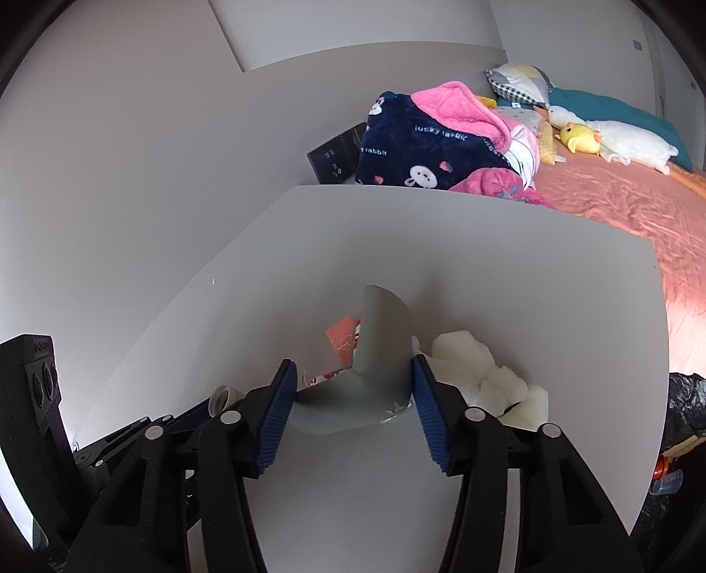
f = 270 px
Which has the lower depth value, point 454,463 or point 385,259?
point 454,463
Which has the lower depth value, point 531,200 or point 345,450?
point 345,450
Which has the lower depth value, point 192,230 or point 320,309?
point 320,309
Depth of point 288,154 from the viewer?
about 38.5 centimeters
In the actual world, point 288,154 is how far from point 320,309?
about 30.7 centimeters
